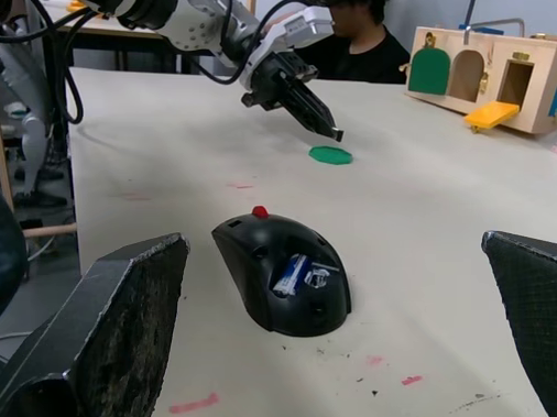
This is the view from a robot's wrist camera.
Q1. Discarding the one that sits lower in the picture, which of the mouse or the green round disc is kept? Return JSON.
A1. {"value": "the green round disc"}

Q2. Considering only the green round disc and the mouse, is the mouse in the background or the foreground? Return JSON.
A2. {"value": "the foreground"}

Q3. With view-space z negative in front of the camera, would the mouse or the green round disc have a z of greater magnitude? Answer the green round disc or the mouse. Return JSON.
A3. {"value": "the green round disc"}

